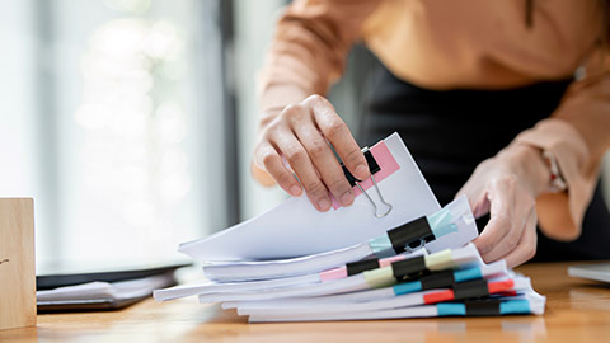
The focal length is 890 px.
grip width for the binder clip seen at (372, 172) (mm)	26
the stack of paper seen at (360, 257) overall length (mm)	287
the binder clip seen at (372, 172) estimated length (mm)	57
